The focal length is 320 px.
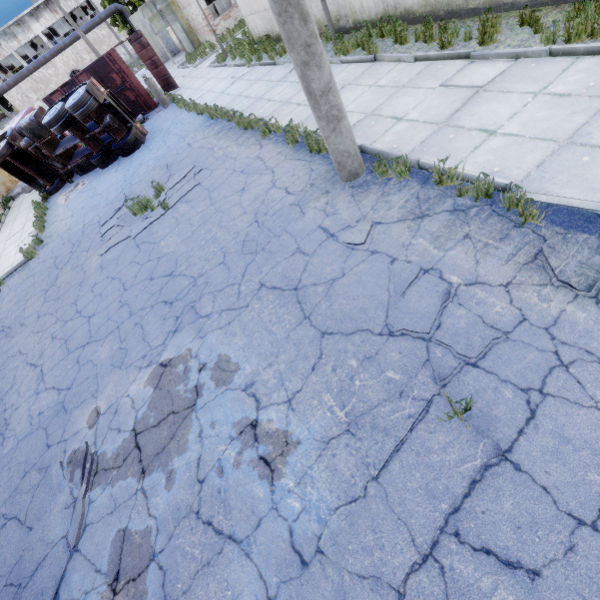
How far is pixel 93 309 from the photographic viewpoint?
24.2 ft

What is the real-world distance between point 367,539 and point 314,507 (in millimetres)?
551

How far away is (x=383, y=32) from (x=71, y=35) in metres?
35.4

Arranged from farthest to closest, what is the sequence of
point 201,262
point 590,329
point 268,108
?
point 268,108, point 201,262, point 590,329

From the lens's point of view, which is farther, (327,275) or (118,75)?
(118,75)

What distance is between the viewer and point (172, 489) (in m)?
3.82

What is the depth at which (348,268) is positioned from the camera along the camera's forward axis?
459 centimetres

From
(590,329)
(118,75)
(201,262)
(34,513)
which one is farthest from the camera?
(118,75)

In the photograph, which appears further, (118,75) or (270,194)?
(118,75)

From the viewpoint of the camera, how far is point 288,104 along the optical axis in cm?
956

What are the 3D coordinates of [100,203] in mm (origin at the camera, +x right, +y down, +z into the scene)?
(-7595, -3702, 12247)

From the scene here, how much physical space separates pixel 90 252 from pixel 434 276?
9.85m

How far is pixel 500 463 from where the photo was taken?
2601 millimetres

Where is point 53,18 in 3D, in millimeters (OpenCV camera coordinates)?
(-31656, -36225, 40993)

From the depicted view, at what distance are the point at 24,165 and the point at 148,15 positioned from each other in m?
16.5

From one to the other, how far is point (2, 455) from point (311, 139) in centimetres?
818

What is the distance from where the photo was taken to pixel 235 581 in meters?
2.99

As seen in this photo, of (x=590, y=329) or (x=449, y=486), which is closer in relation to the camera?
(x=449, y=486)

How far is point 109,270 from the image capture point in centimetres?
827

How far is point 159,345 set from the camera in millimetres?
5517

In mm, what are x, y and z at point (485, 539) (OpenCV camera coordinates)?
(1390, 1788, 2395)

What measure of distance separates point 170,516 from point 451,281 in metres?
4.18

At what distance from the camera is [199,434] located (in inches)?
161
